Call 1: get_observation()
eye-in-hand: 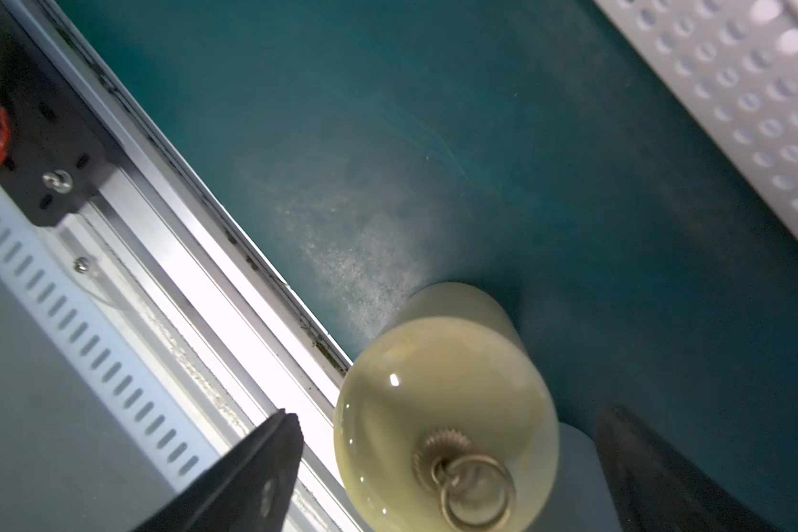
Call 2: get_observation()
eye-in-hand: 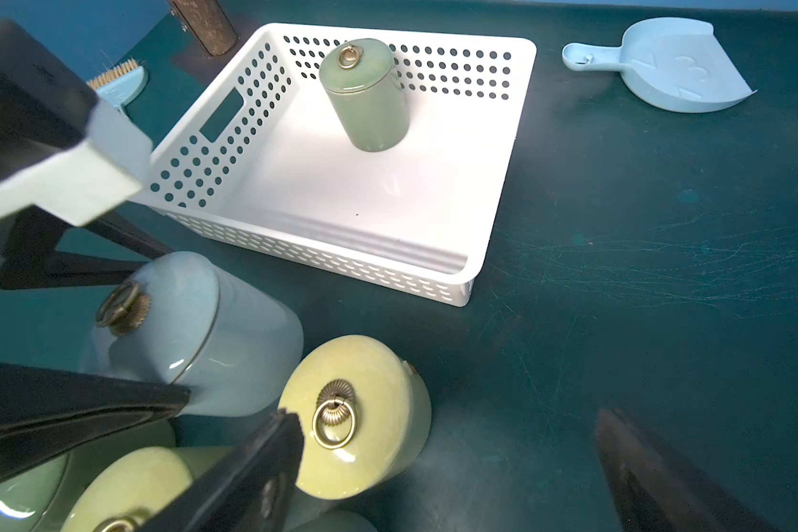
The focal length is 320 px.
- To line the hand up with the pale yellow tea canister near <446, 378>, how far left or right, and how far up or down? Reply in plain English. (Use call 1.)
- You point straight at the pale yellow tea canister near <446, 378> after moving 0.001 m right and 0.005 m up.
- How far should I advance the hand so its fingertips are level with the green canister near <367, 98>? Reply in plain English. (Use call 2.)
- Looking down the gripper's axis, the fingertips are behind the green canister near <367, 98> by 0.302 m.
